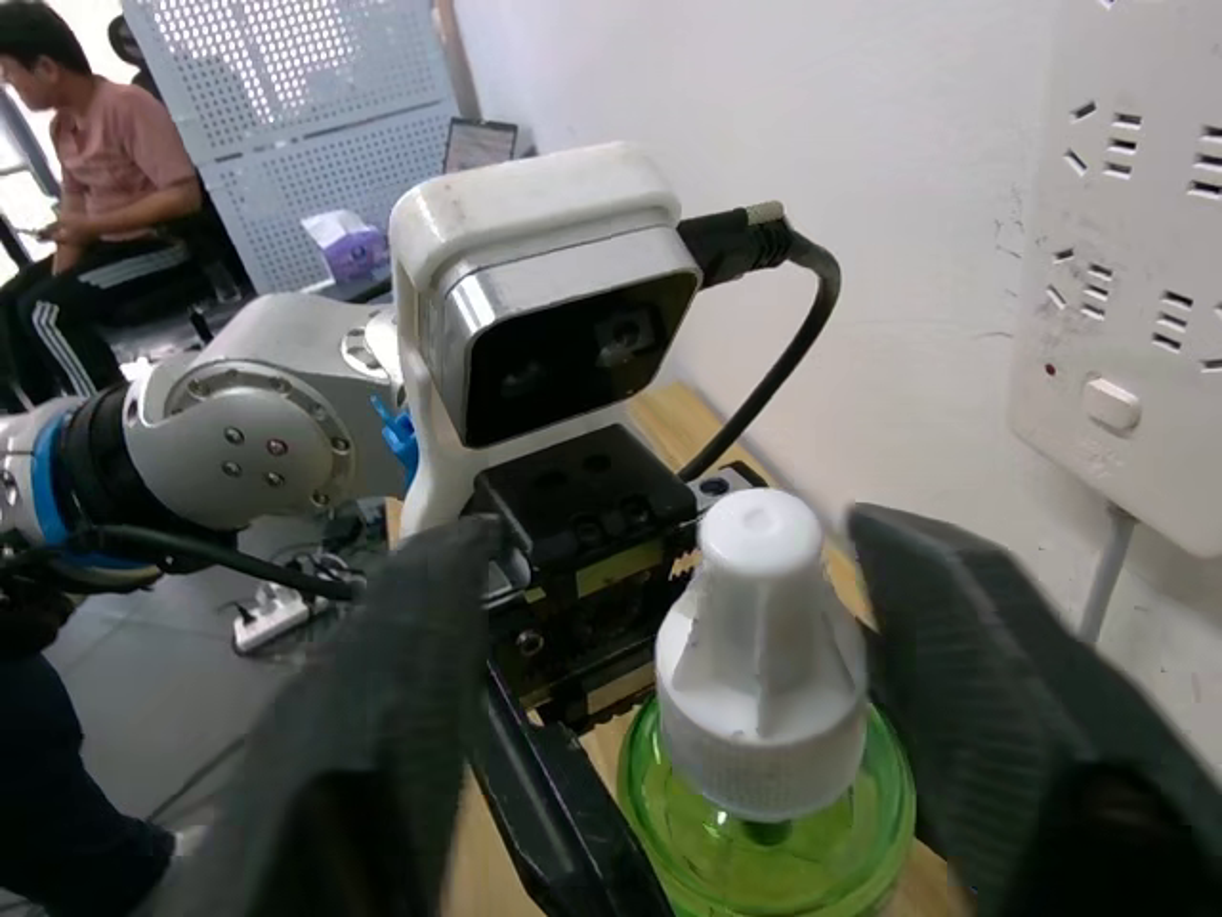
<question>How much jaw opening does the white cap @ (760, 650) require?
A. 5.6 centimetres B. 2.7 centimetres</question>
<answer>B. 2.7 centimetres</answer>
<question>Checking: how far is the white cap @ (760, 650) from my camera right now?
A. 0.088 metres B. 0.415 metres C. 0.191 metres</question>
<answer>A. 0.088 metres</answer>
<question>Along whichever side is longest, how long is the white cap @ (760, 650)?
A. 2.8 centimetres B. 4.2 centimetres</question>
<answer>B. 4.2 centimetres</answer>
